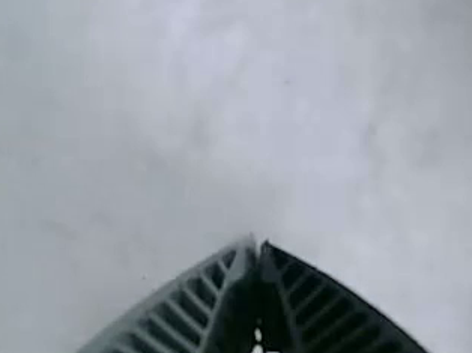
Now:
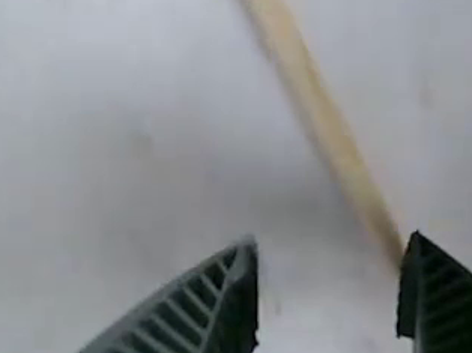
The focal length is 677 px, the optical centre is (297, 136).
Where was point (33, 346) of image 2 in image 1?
[391, 61]
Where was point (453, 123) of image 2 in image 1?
out of view
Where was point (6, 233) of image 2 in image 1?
out of view
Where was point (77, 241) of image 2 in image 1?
out of view
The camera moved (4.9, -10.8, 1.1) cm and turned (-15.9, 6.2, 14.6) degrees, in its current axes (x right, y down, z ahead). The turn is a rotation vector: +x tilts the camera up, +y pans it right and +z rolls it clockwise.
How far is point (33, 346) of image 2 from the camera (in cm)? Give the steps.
In image 1: (391, 61)
Lens distortion: small
With the camera's turn undone = (391, 61) rotated by (15.9, -6.2, -14.6) degrees = (273, -151)
Disparity in y = -151 − 346 = -497 px
Pixels from centre = -151 − 136 = -287 px
Depth = (focal length × move down − pixels from centre × move ahead) ÷ disparity = (677 × (-10.8) − (-287) × 1.1) ÷ (-497) = (-7311.6 − (-315.7)) ÷ (-497) = -6995.9 ÷ (-497) = 14.1 cm
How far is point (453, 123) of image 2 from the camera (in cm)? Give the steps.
In image 1: out of view, so can't triangulate
Estimated depth ≈ 13.1 cm
